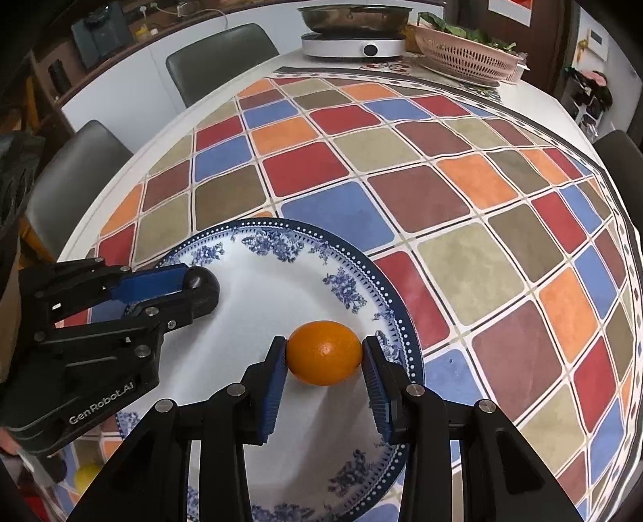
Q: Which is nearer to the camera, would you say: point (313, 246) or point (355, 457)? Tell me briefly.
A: Should be point (355, 457).
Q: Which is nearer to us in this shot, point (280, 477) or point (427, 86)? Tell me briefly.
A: Closer: point (280, 477)
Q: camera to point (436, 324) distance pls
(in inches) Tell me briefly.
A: Somewhere near 5.4 inches.
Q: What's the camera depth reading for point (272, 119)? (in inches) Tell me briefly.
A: About 11.1 inches.
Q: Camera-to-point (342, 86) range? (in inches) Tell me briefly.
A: About 12.8 inches.
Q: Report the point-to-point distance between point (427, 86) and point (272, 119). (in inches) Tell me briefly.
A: Estimated: 10.6 inches.
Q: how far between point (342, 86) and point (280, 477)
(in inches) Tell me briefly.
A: It comes to 18.2 inches.
